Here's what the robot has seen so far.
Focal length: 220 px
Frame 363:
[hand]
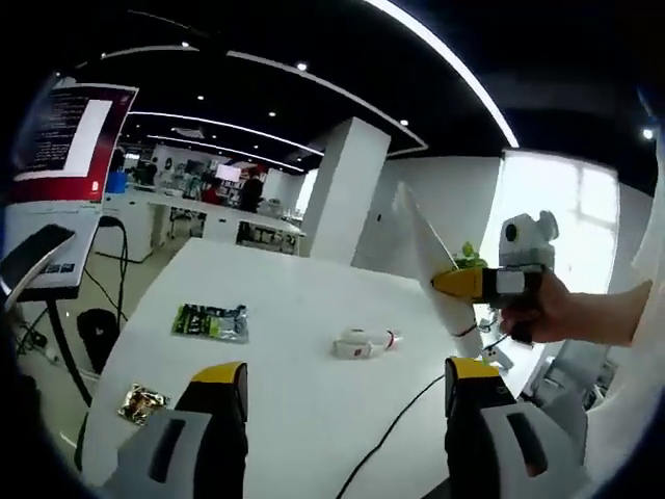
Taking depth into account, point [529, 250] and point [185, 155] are 6981 mm apart.
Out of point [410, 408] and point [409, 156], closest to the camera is point [410, 408].
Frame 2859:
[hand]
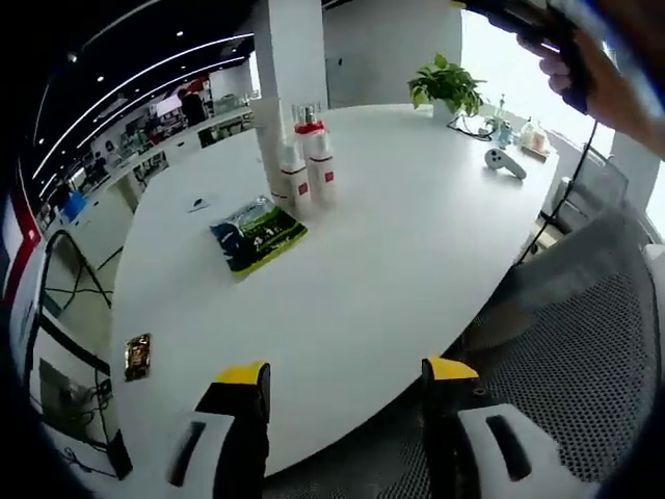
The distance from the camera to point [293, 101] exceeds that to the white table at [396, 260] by 1845 mm.
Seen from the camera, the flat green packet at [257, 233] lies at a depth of 303 mm.
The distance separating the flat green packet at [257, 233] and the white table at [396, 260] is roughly 199 mm.
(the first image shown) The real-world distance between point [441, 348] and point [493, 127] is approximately 2872 mm.
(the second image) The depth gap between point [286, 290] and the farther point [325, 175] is 62 mm.
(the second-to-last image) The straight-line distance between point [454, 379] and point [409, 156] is 4033 mm.
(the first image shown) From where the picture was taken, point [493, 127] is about 1897 mm away.
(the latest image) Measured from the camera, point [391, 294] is 227 mm away.
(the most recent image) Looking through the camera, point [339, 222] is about 311 mm away.
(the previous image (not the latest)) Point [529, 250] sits 181 mm from the camera.
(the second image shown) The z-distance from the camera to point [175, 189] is 489 mm.
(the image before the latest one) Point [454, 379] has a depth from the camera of 79 mm.
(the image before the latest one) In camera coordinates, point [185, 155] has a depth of 4431 mm.
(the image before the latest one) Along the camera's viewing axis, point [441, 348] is 591 mm out.
